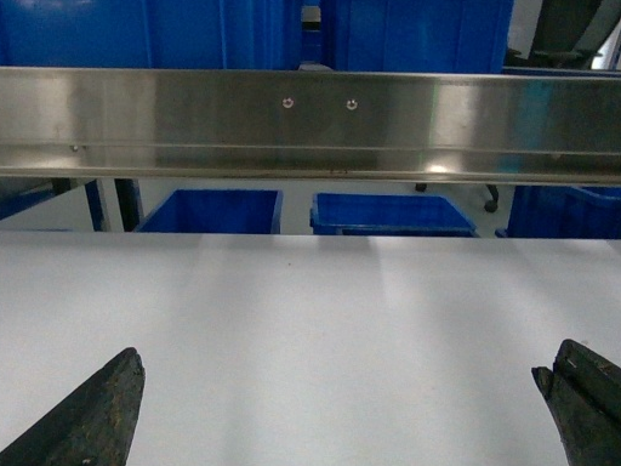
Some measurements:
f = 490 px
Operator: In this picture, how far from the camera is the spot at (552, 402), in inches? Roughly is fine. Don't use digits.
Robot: Four inches.
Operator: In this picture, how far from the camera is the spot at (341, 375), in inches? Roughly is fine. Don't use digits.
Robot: Fourteen inches.
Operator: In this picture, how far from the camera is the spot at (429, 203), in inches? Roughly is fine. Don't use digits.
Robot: Sixty inches.
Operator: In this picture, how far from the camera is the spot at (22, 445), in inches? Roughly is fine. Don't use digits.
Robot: Three inches.
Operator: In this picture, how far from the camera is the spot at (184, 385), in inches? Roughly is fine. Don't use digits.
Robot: Fourteen inches.
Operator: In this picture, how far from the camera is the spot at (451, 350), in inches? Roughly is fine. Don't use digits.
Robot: Fifteen inches.
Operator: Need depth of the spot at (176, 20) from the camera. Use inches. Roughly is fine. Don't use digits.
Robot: Seventeen inches.
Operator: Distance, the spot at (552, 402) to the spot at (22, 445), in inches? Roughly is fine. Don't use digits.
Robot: Four inches.
